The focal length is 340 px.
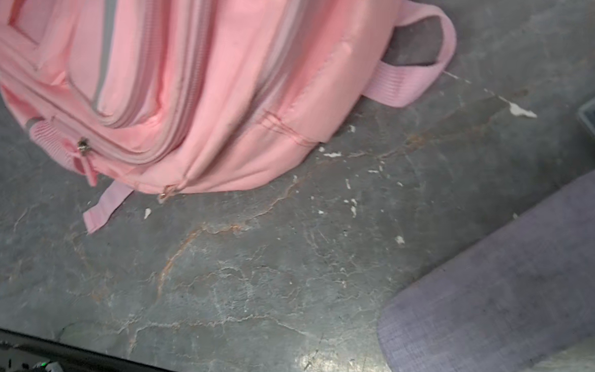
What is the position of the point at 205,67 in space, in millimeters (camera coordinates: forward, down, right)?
(233, -70, -58)

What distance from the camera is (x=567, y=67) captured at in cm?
18.9

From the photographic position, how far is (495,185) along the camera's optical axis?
19.9cm

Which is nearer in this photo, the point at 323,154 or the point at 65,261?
the point at 323,154

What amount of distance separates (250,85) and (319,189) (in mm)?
90

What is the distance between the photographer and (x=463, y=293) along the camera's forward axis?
0.168 m

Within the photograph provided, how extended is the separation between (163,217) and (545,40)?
0.330 meters

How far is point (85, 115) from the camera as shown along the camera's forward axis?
1.021ft

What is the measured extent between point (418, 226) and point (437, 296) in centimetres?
5.4

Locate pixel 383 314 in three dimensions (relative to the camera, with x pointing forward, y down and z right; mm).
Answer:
(195, 73, 52)

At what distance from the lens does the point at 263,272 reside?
0.275 metres

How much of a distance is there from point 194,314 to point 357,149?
0.198 metres

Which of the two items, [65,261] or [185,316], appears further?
[65,261]

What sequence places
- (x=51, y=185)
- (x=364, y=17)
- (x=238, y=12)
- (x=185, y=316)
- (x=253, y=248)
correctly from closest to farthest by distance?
1. (x=364, y=17)
2. (x=238, y=12)
3. (x=253, y=248)
4. (x=185, y=316)
5. (x=51, y=185)

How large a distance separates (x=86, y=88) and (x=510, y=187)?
31.7 centimetres

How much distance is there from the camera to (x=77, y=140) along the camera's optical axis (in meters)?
0.319

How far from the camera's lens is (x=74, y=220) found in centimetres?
41.6

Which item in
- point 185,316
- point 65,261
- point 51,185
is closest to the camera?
point 185,316

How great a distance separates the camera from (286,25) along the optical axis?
193mm

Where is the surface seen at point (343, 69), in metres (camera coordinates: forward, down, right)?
(0.204, -0.063, 0.028)

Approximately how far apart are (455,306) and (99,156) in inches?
11.73

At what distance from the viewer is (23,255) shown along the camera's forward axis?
464 millimetres
